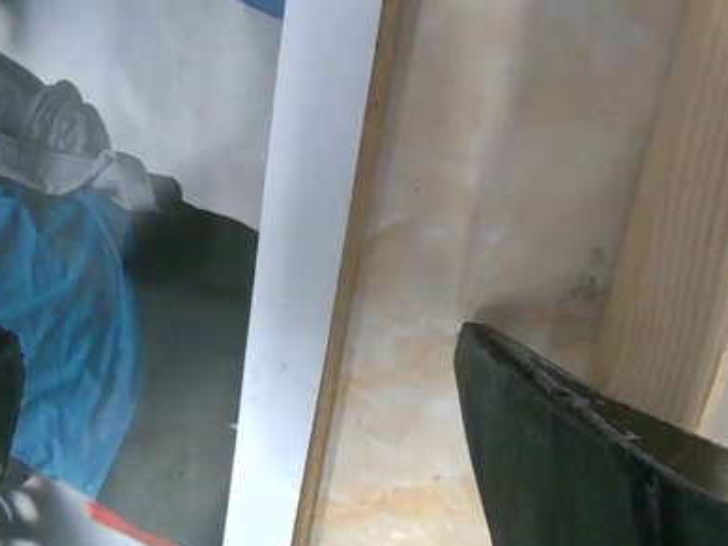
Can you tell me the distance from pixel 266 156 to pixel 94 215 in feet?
0.140

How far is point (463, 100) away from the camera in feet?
0.455

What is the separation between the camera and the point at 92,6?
0.481 ft

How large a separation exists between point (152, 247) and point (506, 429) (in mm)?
81

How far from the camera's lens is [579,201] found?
0.142 metres

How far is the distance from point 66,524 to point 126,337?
0.066m

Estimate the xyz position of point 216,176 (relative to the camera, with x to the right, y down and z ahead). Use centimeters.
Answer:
(-2.9, -1.9, 15.6)

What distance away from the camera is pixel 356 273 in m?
0.158

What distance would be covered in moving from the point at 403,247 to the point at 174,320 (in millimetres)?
54

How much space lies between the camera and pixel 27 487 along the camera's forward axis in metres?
0.208

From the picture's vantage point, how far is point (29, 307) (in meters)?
0.180

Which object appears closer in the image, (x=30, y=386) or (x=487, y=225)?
(x=487, y=225)

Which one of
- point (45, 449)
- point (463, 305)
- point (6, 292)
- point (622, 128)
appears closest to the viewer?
point (622, 128)

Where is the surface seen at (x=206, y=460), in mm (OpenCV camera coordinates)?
(-37, 44, 187)

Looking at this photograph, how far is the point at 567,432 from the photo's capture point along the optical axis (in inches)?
4.07

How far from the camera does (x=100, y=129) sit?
6.19 inches

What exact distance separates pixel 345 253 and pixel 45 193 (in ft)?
0.220

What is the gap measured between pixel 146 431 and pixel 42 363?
0.099 feet

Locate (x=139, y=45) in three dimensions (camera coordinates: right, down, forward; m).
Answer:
(-0.043, -0.043, 0.148)

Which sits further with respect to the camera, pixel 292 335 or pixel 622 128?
pixel 292 335

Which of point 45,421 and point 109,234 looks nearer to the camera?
point 109,234

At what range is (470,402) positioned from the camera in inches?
5.76

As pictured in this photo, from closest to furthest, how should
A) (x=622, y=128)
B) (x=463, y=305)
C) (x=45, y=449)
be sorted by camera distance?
(x=622, y=128) → (x=463, y=305) → (x=45, y=449)
